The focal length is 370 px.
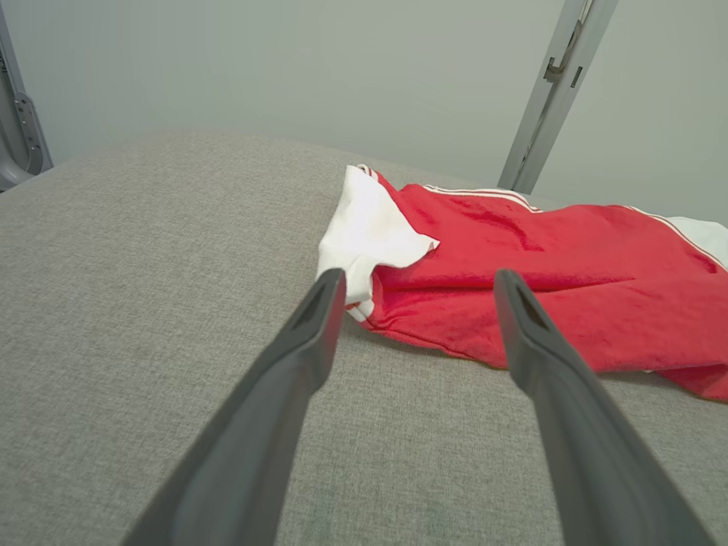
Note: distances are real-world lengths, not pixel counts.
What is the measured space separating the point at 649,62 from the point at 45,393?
85.0cm

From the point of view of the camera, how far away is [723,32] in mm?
507

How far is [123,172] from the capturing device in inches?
13.50

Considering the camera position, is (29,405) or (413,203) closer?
(29,405)

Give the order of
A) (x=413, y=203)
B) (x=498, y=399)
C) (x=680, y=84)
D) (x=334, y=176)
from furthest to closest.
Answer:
(x=680, y=84) → (x=334, y=176) → (x=413, y=203) → (x=498, y=399)

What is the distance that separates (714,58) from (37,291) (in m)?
0.924

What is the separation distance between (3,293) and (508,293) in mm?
274

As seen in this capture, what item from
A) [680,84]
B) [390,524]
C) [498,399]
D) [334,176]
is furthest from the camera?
[680,84]

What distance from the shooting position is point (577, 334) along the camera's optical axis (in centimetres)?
21.1

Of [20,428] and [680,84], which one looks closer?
[20,428]

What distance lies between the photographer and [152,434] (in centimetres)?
17.4

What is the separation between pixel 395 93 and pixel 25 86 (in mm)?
753

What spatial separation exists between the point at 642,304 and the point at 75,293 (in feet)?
1.134

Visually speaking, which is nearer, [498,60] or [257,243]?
[257,243]

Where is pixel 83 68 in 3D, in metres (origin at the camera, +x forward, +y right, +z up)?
(0.734, -0.539, 0.394)

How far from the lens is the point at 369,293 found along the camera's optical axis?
207 mm

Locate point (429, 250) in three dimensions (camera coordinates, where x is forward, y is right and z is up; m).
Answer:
(0.266, 0.049, 0.017)

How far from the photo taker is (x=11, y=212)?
286 millimetres

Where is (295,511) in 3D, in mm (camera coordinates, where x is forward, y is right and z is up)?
(159, -28, -100)

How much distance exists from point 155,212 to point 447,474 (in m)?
0.270

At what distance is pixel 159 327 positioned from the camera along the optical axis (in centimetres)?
21.3

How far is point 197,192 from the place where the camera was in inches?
12.67

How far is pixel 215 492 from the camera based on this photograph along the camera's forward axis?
5.7 cm
